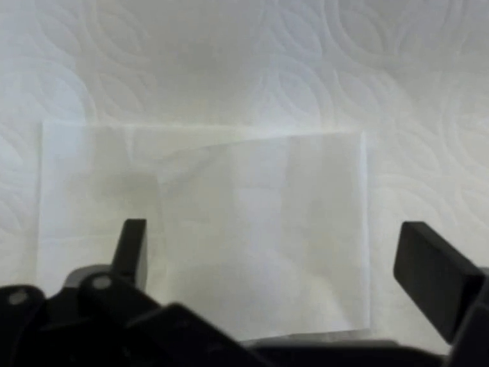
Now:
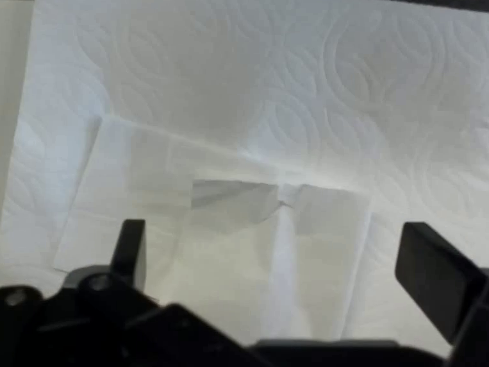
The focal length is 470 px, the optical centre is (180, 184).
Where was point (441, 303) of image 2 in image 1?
on the gripper
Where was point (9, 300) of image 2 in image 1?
on the gripper
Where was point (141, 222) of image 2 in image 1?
on the gripper
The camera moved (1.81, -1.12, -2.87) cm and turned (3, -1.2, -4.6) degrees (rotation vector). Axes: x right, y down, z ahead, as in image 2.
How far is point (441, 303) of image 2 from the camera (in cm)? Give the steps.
Same point in image 1: it moves with the camera, so can't triangulate
Estimated depth ~ 13.3 cm
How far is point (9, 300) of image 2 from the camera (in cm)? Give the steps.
Same point in image 1: it moves with the camera, so can't triangulate
Estimated depth ~ 10.5 cm
